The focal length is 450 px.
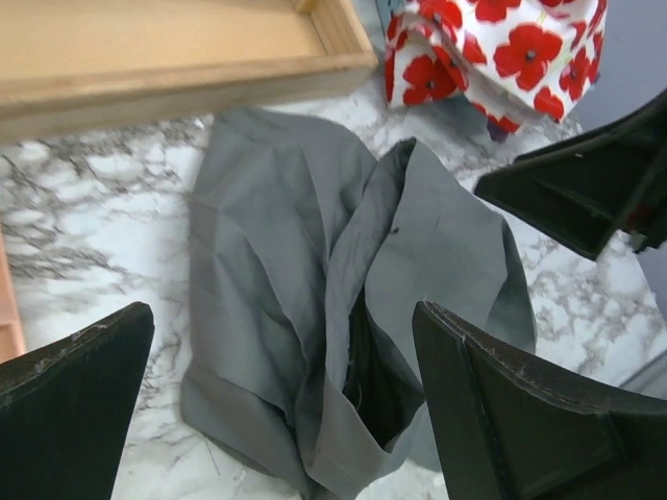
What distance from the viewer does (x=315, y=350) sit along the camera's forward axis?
0.333m

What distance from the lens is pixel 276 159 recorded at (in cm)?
35.3

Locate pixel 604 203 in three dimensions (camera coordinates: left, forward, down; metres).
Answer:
(-0.143, 0.245, -0.024)

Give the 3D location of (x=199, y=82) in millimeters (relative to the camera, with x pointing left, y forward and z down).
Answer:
(104, 343, -129)

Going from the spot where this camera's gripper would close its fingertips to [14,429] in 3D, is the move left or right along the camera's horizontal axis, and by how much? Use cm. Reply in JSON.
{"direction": "left", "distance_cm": 3.8}

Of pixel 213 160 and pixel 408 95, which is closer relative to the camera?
pixel 213 160

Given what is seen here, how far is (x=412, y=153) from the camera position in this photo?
0.433 meters

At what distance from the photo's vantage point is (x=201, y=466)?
0.313 m

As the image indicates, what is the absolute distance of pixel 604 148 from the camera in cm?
23.7

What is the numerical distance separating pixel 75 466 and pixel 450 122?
1.850 feet

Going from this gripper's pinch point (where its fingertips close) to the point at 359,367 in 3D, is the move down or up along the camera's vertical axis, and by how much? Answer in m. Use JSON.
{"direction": "down", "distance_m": 0.066}

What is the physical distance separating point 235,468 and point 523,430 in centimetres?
29.7

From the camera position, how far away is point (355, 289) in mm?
365

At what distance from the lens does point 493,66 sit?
1.507 ft

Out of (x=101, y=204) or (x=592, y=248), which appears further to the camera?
(x=101, y=204)

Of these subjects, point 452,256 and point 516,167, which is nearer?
point 516,167

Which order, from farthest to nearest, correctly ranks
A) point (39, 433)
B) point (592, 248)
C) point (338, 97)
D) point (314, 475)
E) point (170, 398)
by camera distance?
point (338, 97) > point (170, 398) > point (314, 475) > point (592, 248) > point (39, 433)

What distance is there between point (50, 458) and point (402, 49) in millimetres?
474

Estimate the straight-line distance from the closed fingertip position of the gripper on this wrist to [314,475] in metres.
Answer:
0.178

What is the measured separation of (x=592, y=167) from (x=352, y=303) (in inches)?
7.42

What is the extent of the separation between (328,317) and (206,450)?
0.428ft

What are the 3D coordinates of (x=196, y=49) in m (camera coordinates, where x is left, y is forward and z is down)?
(0.125, 0.403, -0.182)

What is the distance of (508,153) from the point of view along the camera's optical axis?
2.048 ft

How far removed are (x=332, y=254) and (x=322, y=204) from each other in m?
0.044

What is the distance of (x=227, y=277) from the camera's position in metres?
0.303

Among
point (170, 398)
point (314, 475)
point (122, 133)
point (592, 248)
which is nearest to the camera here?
point (592, 248)

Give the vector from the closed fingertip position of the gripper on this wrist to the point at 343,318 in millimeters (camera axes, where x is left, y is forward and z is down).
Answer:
(-23, 195, 31)
